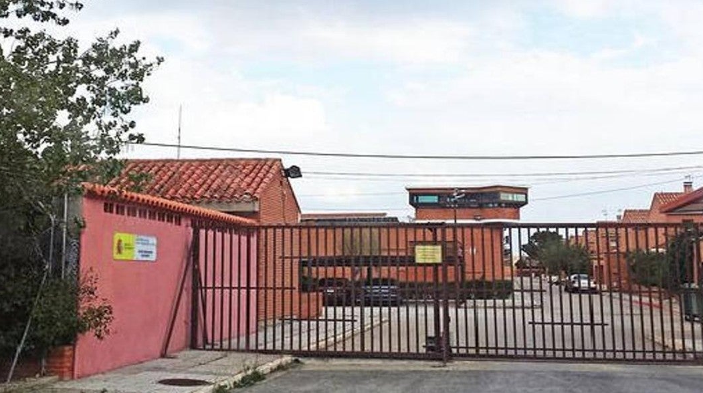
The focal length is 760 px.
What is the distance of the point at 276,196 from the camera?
72.9 ft

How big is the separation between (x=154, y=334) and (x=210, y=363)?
121 cm

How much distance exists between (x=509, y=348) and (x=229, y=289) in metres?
5.23

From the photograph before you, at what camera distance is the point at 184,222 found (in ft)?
47.6

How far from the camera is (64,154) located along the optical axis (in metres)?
8.67

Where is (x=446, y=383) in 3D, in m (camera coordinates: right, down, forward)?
(1.39, 2.74, 11.21)

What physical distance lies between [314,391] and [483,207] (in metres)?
40.7

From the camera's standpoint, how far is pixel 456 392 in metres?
10.3

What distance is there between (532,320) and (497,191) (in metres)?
37.2

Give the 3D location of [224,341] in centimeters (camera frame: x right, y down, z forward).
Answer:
(-270, 309, 1618)

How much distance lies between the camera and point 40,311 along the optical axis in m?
10.1

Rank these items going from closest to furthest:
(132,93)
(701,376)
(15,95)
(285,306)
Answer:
(15,95)
(132,93)
(701,376)
(285,306)

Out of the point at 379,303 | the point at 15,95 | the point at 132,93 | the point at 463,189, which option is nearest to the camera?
the point at 15,95

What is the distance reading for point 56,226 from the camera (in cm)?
1067

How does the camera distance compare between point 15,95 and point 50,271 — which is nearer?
point 15,95

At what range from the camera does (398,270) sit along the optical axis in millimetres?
14491

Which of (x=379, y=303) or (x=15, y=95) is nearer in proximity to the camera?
(x=15, y=95)

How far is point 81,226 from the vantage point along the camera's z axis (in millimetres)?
10614

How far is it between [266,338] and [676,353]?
748 cm

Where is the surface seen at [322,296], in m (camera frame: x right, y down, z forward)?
(-0.75, 2.56, 19.54)

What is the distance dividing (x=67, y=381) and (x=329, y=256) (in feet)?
21.0

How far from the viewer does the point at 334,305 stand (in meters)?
15.0

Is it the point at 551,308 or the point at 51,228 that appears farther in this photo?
the point at 551,308
